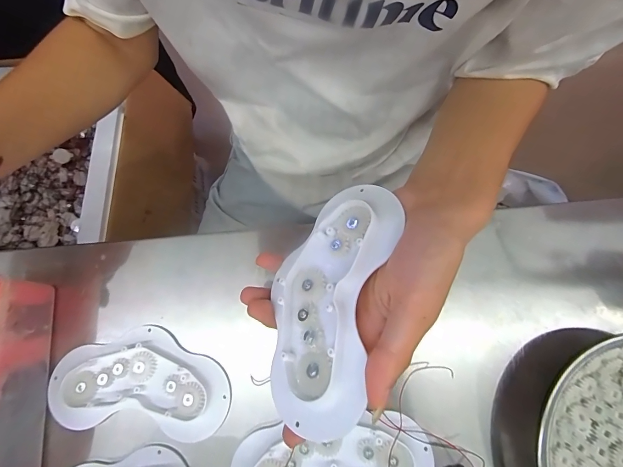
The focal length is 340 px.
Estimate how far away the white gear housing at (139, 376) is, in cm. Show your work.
Edges: (51, 374), (230, 394)
Physical span ≈ 15.2 cm
Span in pixels = √((230 − 51)² + (394 − 374)²) = 180 px
Depth = focal length × physical span / span in pixels = 340 × 15.2 / 180 = 28.7 cm
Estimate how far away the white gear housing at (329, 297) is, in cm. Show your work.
Edges: (357, 185), (303, 439)
Physical span ≈ 16.8 cm
Span in pixels = √((357 − 303)² + (439 − 185)²) = 260 px
Depth = focal length × physical span / span in pixels = 340 × 16.8 / 260 = 22.0 cm
